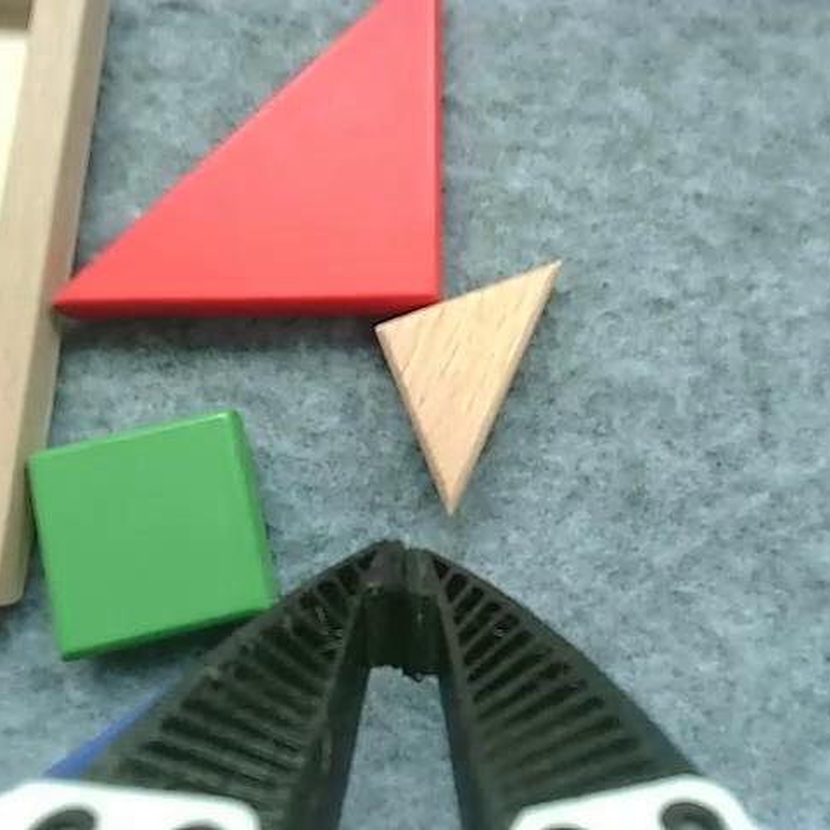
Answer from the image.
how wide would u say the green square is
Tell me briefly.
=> roughly 3.6 cm
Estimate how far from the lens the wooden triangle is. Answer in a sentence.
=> It's about 13.1 cm away.
